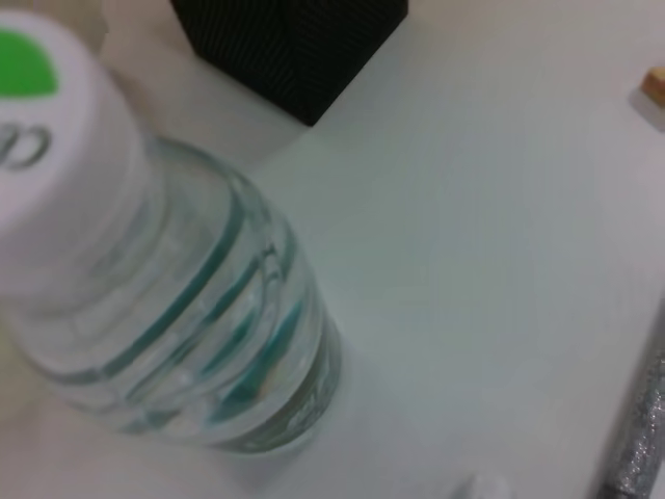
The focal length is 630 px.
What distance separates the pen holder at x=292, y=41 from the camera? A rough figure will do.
Approx. 9 inches
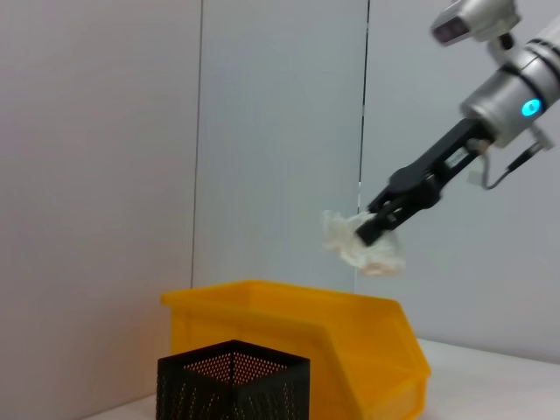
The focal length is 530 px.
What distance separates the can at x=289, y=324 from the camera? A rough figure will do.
Approx. 17 inches
